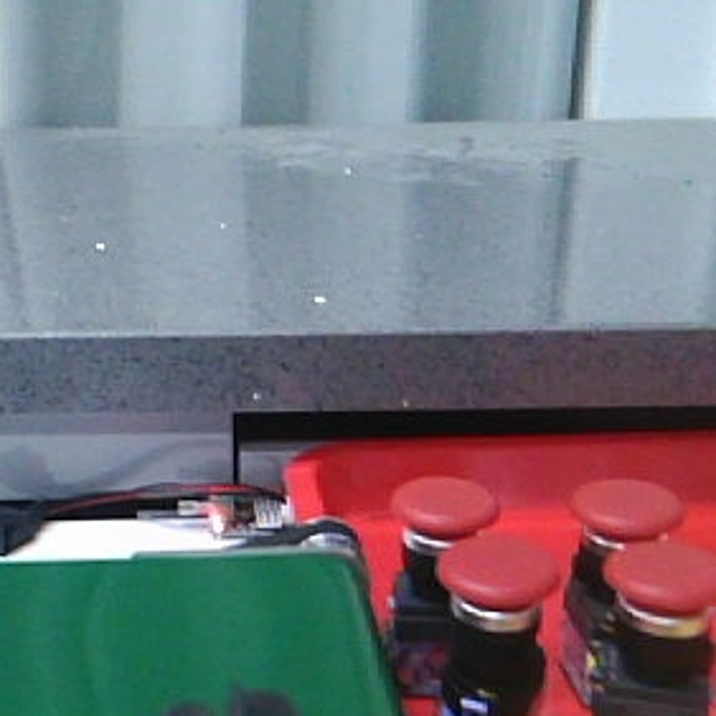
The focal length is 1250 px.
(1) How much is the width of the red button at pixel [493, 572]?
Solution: roughly 3.5cm
